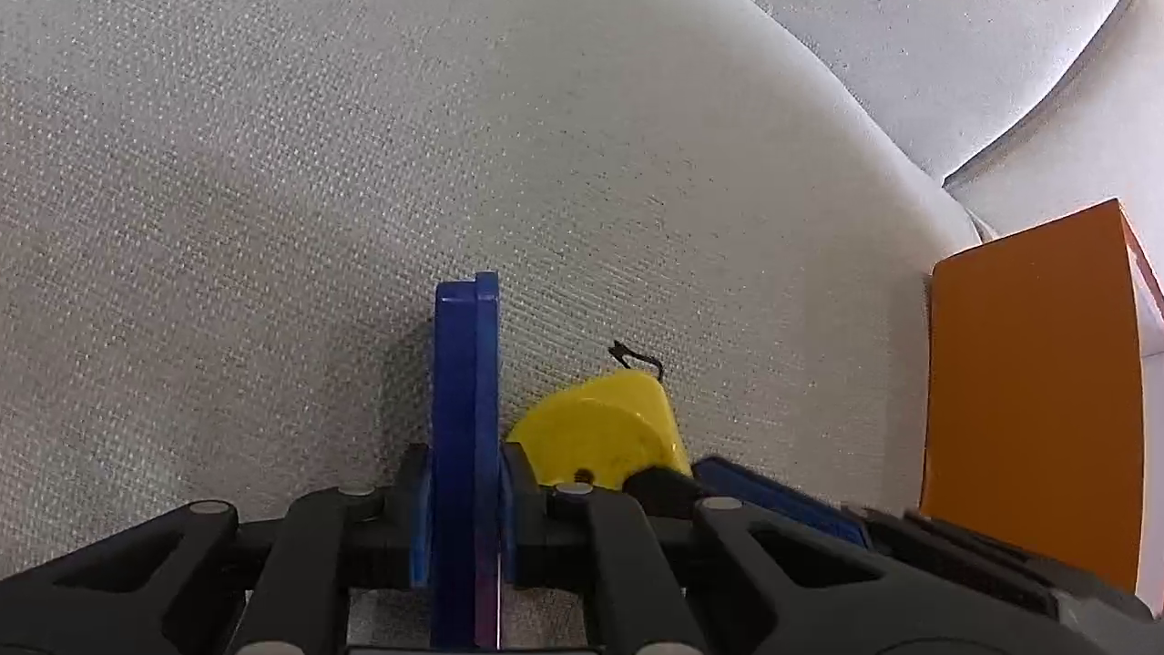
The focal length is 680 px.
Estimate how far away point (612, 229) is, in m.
0.207
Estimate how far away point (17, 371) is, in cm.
12.1
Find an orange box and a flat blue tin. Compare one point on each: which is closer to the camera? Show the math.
Orange box: at (1033, 383), depth ~ 23.3 cm
Flat blue tin: at (466, 420), depth ~ 13.2 cm
Comparison: 13.2 < 23.3
Closer: flat blue tin
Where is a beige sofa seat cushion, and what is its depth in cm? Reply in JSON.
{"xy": [195, 146], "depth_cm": 15.3}
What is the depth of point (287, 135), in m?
0.166
